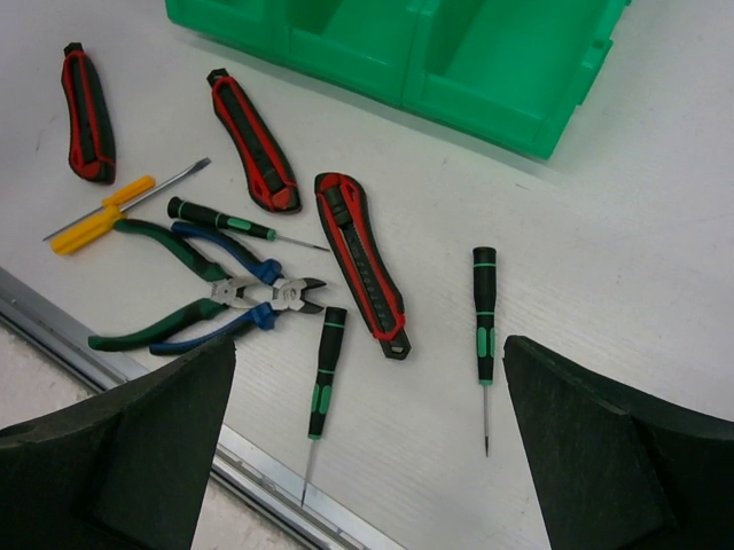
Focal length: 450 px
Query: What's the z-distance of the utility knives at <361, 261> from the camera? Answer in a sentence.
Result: The utility knives at <361, 261> appears at a camera distance of 13.3 inches.
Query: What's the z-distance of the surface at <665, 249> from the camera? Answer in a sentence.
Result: The surface at <665, 249> appears at a camera distance of 12.4 inches.
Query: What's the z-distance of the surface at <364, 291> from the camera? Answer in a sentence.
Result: The surface at <364, 291> appears at a camera distance of 13.1 inches.
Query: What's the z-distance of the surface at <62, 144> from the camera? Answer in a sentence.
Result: The surface at <62, 144> appears at a camera distance of 17.0 inches.
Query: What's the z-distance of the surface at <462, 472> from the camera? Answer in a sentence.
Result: The surface at <462, 472> appears at a camera distance of 12.2 inches.
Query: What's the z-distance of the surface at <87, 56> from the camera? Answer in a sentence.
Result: The surface at <87, 56> appears at a camera distance of 17.2 inches.
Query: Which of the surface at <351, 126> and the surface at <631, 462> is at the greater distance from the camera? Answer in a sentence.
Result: From the camera's viewpoint, the farther of the surface at <351, 126> and the surface at <631, 462> is the surface at <351, 126>.
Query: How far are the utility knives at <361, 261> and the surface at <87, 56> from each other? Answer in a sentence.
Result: As the crow flies, the utility knives at <361, 261> to the surface at <87, 56> is 13.9 inches.
